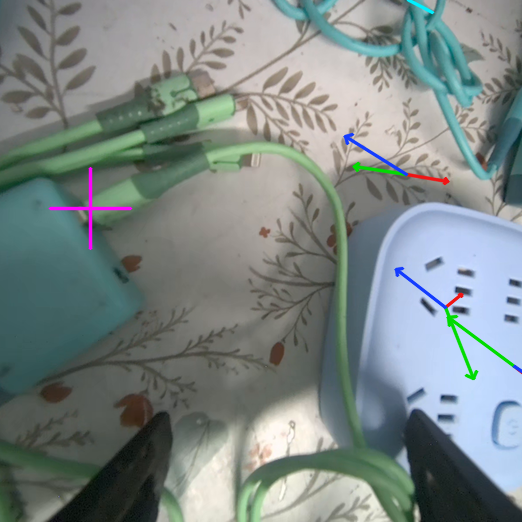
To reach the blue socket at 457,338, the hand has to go right.
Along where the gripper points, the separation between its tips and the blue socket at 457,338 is 2cm.
